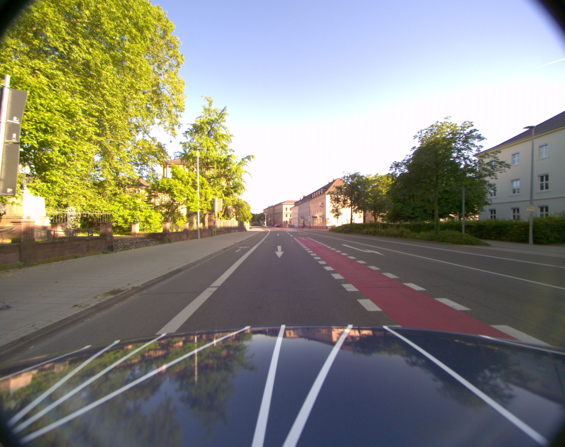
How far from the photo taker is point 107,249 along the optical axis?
935cm

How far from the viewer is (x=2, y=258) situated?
5.86 meters

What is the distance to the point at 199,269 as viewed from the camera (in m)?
7.42

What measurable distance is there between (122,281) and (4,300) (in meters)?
1.94

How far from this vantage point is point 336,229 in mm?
38648

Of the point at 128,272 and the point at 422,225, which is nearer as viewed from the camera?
the point at 128,272

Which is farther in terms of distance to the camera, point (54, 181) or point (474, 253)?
point (474, 253)

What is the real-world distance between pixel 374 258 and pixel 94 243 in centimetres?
1246

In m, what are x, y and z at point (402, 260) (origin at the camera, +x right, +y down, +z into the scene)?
(5.06, 1.48, 8.46)

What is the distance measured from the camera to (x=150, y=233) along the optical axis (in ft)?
52.2

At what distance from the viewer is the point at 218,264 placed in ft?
26.9

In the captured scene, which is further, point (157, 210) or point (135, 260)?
point (157, 210)

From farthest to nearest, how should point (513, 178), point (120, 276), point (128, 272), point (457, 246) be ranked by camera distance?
1. point (513, 178)
2. point (457, 246)
3. point (128, 272)
4. point (120, 276)

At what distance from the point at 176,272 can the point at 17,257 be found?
4773 millimetres

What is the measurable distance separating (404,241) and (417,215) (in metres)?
13.0

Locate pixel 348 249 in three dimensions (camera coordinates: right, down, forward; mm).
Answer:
(4015, 1448, 12212)

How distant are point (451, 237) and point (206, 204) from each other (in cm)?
2263

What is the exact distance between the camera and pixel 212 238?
21362 mm

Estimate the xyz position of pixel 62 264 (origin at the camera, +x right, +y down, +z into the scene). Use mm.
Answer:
(-8317, 1450, 7444)

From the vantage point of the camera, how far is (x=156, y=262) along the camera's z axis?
824 centimetres

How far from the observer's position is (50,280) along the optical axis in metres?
5.51

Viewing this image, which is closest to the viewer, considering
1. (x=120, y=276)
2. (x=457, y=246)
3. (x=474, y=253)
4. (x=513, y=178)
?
(x=120, y=276)

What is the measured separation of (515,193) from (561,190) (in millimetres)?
4786
